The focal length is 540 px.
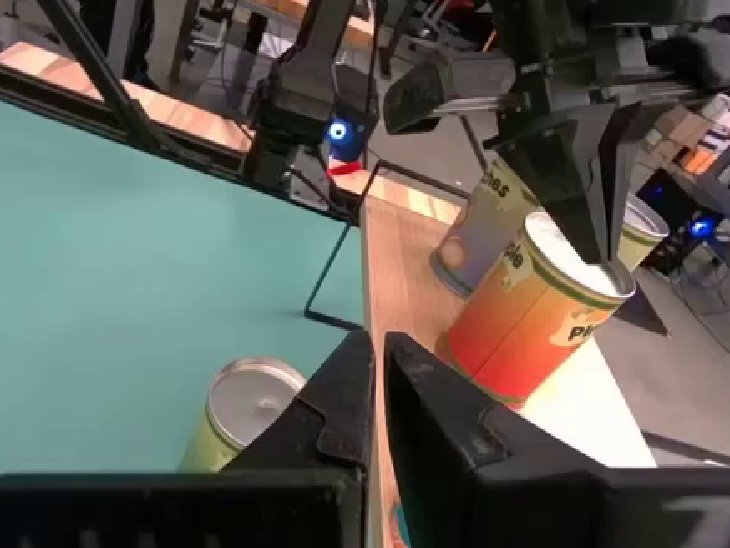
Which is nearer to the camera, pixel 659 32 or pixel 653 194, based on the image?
pixel 659 32

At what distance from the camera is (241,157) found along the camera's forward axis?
0.684 metres

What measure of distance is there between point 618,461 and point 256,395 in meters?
0.223

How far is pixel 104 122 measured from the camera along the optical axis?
24.67 inches

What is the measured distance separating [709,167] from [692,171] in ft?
0.374

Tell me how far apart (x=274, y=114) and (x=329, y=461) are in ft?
1.863

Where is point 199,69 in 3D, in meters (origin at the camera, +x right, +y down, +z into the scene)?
(-0.739, -0.914, 2.382)

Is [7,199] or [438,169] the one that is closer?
[7,199]

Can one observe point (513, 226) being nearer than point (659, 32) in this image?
No

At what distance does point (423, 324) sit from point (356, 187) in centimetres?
41.0

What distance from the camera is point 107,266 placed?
0.477 meters

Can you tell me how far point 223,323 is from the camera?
0.485 meters

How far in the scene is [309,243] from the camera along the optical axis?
639mm

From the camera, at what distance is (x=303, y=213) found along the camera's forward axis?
679mm

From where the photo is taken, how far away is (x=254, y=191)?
2.188ft

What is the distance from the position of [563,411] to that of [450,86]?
9.15 inches

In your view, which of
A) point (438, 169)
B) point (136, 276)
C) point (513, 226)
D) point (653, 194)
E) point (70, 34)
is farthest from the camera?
point (653, 194)

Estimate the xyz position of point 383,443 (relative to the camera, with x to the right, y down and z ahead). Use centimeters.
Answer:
(0.9, 8.4, 27.2)

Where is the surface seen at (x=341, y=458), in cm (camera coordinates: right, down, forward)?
(-0.3, 2.1, 6.1)

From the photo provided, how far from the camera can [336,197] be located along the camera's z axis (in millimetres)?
706

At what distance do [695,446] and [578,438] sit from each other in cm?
222.5

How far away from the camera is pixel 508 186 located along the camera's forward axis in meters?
0.360

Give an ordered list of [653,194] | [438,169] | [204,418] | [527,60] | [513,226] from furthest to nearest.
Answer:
[653,194], [438,169], [513,226], [204,418], [527,60]
